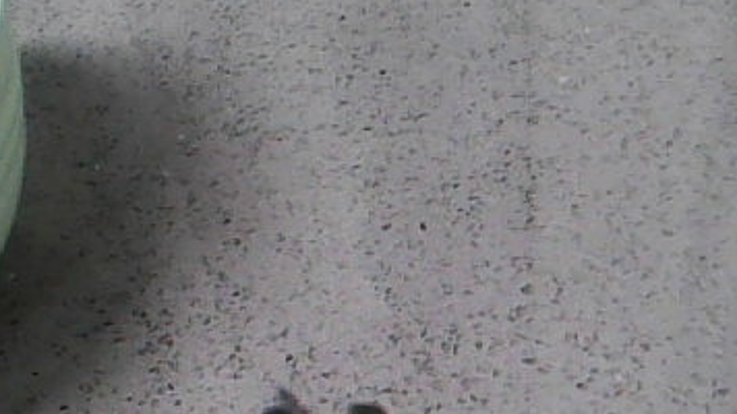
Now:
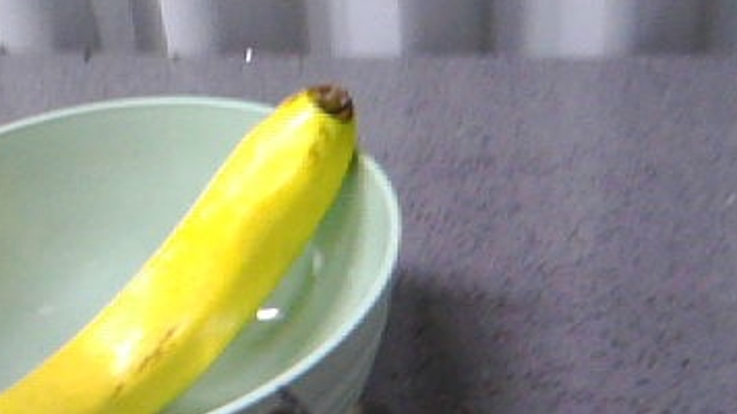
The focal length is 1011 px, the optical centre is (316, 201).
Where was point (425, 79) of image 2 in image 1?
out of view
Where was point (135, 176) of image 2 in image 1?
out of view
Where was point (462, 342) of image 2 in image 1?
[153, 110]
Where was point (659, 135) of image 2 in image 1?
out of view
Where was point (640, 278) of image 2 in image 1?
out of view
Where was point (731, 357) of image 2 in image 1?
[428, 55]
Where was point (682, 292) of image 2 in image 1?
[373, 2]
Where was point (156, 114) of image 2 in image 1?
out of view
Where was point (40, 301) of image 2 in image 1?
out of view
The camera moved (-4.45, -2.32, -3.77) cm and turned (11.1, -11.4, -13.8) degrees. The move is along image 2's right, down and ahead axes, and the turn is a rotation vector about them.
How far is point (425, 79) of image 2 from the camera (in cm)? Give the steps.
Same point in image 1: out of view, so can't triangulate
Depth by eye ≈ 62.1 cm
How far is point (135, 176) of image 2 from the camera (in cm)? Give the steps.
Same point in image 1: out of view, so can't triangulate
Depth by eye ≈ 41.2 cm
